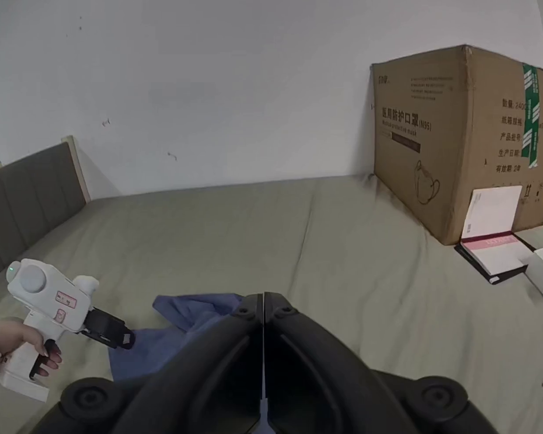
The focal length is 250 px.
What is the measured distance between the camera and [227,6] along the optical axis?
761 millimetres

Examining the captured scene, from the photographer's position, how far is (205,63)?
879 mm

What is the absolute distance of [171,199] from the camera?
3.327 ft

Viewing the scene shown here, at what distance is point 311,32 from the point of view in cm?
82.2

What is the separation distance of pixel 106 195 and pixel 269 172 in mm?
904

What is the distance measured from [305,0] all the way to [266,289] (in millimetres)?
1073

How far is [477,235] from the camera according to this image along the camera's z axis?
531mm

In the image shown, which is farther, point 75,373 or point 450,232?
point 450,232

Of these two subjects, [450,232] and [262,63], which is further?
[262,63]

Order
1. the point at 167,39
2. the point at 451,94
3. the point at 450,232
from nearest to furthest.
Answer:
the point at 451,94 < the point at 450,232 < the point at 167,39

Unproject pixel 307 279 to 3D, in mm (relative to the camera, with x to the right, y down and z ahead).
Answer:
(77, 134, 521)

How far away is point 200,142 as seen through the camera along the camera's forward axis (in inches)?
40.98

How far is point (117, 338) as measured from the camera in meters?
0.339

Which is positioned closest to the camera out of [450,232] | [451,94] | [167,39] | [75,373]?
[75,373]

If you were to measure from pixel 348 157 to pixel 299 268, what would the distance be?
0.701m

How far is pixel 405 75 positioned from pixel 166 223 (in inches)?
37.13

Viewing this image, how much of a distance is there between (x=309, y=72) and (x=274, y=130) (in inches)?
11.62

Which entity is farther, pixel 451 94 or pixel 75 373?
pixel 451 94

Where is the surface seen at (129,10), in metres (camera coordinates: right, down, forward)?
(-0.641, -0.925, 0.730)

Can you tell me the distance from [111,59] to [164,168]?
1.993 ft

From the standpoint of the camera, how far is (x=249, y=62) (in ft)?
2.898

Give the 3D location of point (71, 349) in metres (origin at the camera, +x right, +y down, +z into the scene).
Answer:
(-0.387, 0.276, 0.342)

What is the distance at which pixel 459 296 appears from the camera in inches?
15.67
